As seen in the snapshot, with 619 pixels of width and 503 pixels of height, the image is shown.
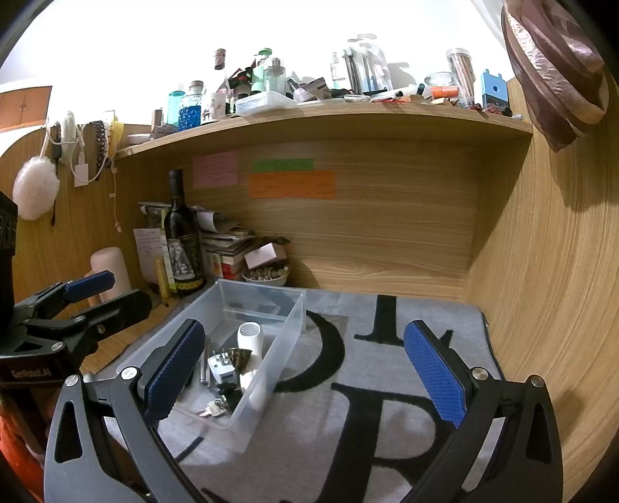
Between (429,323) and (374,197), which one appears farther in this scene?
(374,197)

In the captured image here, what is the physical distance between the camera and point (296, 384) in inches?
11.24

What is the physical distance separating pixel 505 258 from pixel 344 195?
0.35 metres

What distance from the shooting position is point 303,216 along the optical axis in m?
0.54

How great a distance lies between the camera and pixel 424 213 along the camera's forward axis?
45.4cm

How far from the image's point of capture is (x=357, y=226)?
1.673 feet

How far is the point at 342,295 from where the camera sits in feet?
1.64

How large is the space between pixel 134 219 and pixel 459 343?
743 millimetres

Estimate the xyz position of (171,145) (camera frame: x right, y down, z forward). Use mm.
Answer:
(-242, -204, 355)

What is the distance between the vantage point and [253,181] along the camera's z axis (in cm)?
54.6

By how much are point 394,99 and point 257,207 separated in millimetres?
406

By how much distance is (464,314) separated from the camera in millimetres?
361

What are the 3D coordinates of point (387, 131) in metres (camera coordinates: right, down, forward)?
(0.143, -0.211, 0.346)

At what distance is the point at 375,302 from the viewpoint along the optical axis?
46.4 cm

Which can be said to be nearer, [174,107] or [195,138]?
[195,138]

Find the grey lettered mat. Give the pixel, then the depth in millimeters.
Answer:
(387, 425), 211 millimeters

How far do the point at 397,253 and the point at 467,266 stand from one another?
176 millimetres

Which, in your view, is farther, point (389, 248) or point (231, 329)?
point (389, 248)
